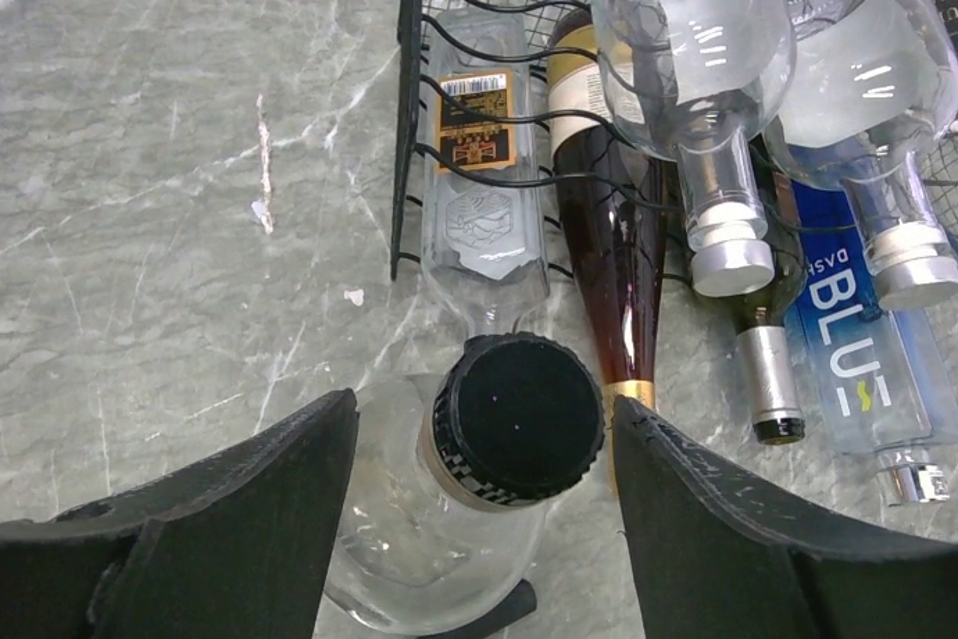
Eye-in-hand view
Working rightmost-first in the camera view, which should be grasped before the other, the brown bottle seen at (614, 229) or the labelled bottle seen at (875, 361)?
[1] the brown bottle
[2] the labelled bottle
=> 2
To set a block down between the brown bottle seen at (614, 229) and the labelled bottle seen at (875, 361) in the image, which side of the labelled bottle seen at (875, 361) should it go on, right or left?
[1] right
[2] left
=> 2
If you crop this photo from the bottom edge upward, is the brown bottle seen at (614, 229) the last of the two to be cut away, compared with the labelled bottle seen at (875, 361)?
[1] yes
[2] no
=> 1
